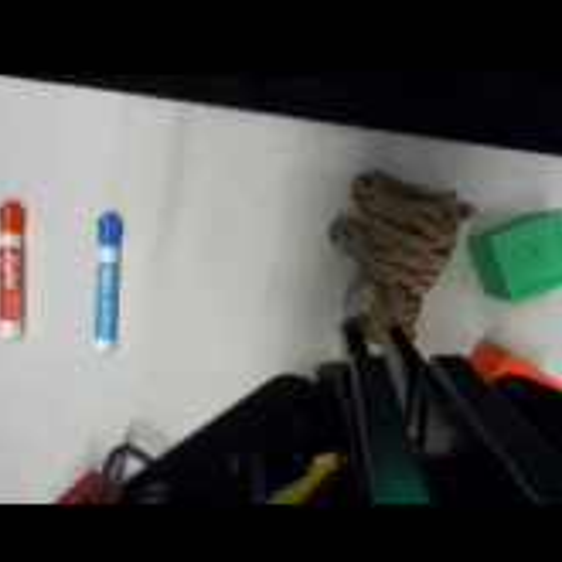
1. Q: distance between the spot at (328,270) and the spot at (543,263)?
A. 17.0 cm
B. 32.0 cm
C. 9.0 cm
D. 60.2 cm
A
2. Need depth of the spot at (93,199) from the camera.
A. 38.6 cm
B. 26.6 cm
A
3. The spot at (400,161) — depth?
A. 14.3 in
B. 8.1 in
A
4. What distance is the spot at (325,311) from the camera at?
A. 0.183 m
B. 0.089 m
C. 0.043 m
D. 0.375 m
D
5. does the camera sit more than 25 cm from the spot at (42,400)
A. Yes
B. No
A
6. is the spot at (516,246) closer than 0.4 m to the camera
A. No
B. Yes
B
